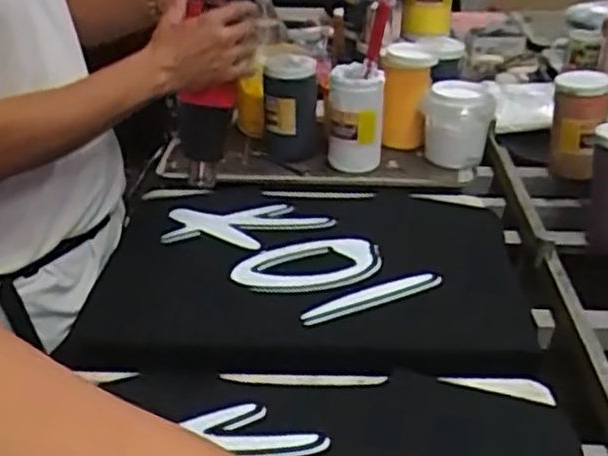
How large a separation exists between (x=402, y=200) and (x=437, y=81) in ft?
0.936

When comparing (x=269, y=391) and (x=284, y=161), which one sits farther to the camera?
(x=284, y=161)

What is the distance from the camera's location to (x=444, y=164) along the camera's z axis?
134.2cm

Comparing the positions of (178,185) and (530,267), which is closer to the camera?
(530,267)

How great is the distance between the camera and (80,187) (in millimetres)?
889

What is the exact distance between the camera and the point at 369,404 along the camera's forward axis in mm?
822

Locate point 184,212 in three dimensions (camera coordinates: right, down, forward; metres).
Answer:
(-0.183, -0.024, 1.143)

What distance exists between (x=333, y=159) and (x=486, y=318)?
0.466 meters

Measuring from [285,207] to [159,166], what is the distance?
9.98 inches

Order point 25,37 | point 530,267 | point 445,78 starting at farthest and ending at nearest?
1. point 445,78
2. point 530,267
3. point 25,37

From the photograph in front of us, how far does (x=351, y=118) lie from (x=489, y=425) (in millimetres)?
585

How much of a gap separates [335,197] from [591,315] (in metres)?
0.443

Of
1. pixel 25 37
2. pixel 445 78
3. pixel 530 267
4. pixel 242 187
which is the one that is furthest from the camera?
pixel 445 78

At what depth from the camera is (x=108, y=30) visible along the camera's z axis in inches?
41.91

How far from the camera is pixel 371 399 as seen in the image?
2.704 feet

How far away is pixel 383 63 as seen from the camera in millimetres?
1272

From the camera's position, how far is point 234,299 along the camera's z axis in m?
1.020

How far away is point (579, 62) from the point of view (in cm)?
190.3

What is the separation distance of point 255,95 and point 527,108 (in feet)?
1.948

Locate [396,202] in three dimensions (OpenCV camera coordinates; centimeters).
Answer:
(14.9, -4.1, 119.0)

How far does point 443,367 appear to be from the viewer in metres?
0.844

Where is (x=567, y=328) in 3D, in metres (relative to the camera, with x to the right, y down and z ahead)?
(0.350, 0.133, 0.970)

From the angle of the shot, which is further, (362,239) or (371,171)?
(371,171)
